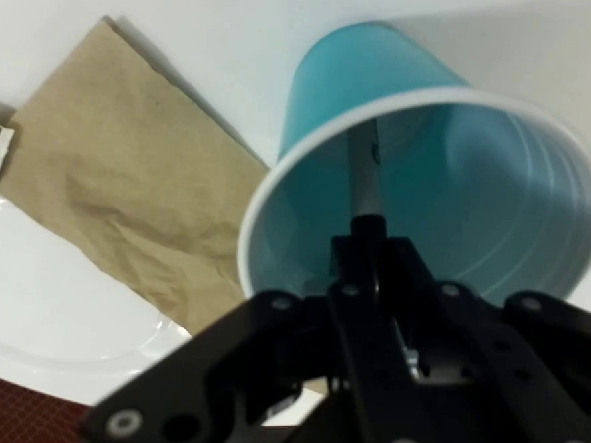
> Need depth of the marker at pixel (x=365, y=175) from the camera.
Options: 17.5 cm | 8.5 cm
17.5 cm
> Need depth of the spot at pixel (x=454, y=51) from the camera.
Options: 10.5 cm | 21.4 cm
21.4 cm
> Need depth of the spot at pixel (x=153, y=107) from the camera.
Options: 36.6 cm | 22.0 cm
22.0 cm
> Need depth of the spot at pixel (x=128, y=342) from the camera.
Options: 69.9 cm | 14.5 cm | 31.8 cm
31.8 cm
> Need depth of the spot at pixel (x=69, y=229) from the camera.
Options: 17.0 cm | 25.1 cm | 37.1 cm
25.1 cm
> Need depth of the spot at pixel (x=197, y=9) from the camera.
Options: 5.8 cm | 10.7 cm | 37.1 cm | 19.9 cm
19.9 cm
